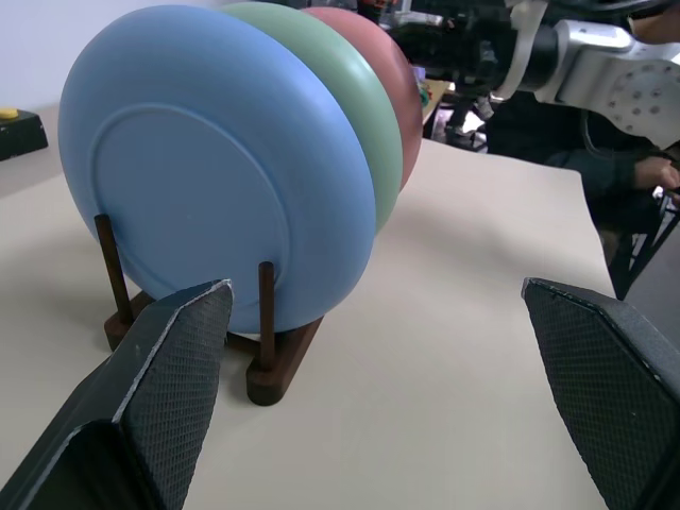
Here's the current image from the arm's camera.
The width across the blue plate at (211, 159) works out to 172 millimetres.
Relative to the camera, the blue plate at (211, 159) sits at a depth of 193 millimetres.
